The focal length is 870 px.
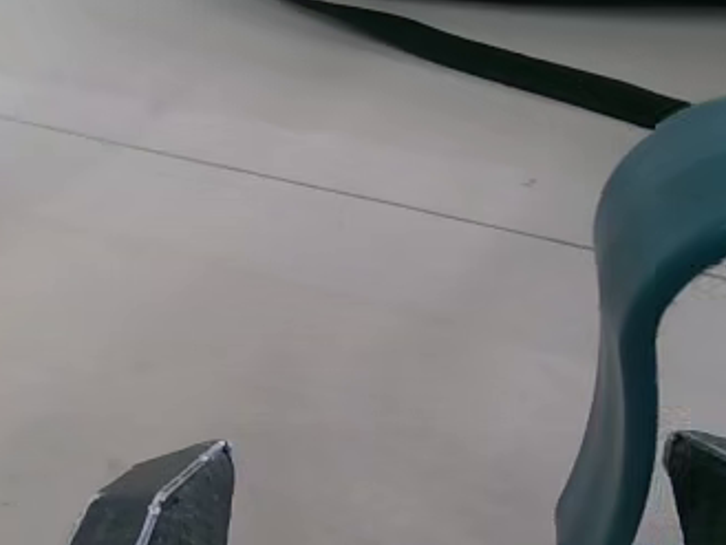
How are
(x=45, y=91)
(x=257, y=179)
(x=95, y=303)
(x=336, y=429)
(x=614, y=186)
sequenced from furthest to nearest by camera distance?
(x=45, y=91) > (x=257, y=179) > (x=95, y=303) > (x=336, y=429) > (x=614, y=186)

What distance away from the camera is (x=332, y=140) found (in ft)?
0.756

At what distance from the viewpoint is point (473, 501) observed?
0.140 meters

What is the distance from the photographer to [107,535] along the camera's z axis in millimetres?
74

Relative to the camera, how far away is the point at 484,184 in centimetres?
21.0

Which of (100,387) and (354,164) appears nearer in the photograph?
(100,387)

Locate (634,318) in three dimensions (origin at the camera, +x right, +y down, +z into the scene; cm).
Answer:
(2.2, 0.4, 7.1)

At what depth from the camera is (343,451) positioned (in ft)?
0.494

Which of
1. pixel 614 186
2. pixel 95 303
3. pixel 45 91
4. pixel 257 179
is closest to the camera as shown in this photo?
pixel 614 186

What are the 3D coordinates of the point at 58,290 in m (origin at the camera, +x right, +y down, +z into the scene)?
(-0.068, 0.004, 0.193)

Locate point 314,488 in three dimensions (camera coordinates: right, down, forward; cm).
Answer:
(-0.8, 3.7, 14.5)

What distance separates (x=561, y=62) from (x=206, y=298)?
119 millimetres

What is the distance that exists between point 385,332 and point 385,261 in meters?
0.022

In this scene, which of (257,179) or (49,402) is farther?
(257,179)

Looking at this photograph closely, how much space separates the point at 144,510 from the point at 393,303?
0.350 ft

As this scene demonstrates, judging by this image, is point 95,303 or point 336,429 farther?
point 95,303

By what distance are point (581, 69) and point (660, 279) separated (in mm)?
179

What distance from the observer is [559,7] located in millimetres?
258

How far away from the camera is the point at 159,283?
192 millimetres

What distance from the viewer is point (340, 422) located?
0.156 meters

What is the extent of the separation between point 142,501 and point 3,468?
0.089 metres

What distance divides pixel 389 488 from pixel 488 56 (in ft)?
0.469

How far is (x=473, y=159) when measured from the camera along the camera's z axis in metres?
0.217
